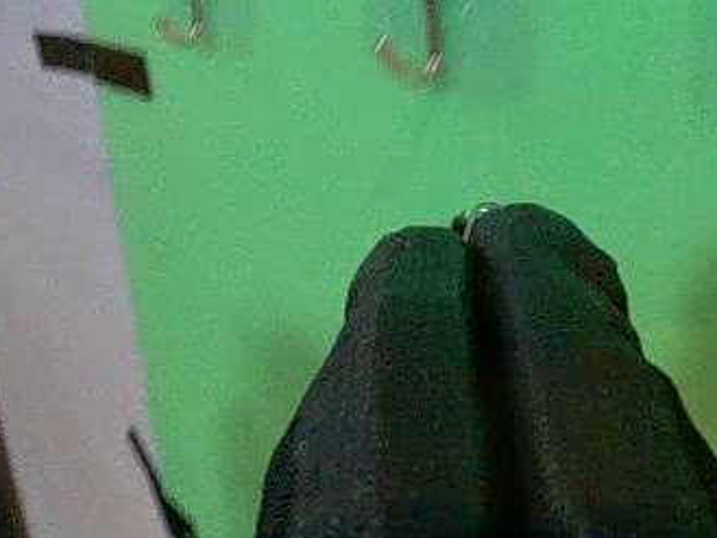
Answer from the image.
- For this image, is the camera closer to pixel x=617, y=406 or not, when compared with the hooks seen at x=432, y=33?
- yep
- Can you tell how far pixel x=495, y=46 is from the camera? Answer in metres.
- 0.185 metres
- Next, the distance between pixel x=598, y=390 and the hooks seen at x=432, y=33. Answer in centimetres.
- 14.5 centimetres
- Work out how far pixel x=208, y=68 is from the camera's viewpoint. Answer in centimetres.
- 28.0 centimetres
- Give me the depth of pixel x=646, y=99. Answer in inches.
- 6.4 inches
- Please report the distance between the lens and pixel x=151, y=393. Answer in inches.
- 16.3 inches
